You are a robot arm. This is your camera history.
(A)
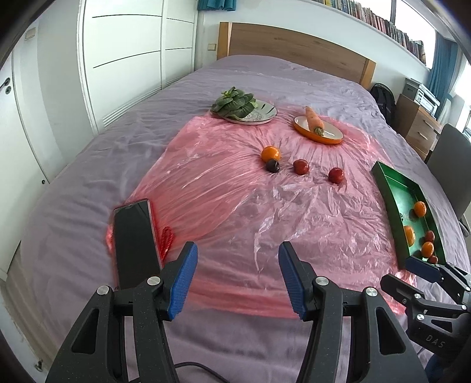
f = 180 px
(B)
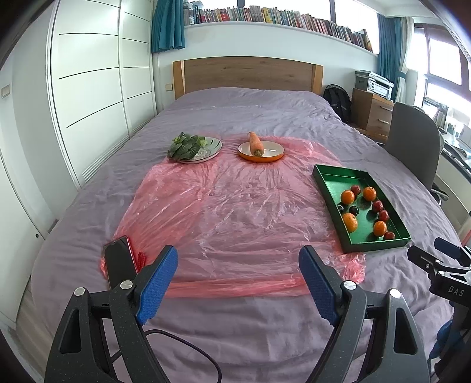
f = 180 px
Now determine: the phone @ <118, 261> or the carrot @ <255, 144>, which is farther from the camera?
The carrot is farther.
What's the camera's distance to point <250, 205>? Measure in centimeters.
The camera is 41.6 centimeters from point <250, 205>.
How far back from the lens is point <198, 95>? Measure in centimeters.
About 136.1 centimeters from the camera.
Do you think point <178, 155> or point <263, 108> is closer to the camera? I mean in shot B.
Point <178, 155> is closer.
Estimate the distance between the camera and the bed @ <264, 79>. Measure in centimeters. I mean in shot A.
Roughly 89.1 centimeters.
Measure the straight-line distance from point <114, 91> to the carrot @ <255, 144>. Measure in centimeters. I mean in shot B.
The distance is about 117.3 centimeters.
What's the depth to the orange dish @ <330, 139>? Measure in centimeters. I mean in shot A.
Roughly 44.4 centimeters.
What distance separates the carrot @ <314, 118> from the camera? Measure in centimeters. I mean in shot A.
The carrot @ <314, 118> sits about 46.8 centimeters away.
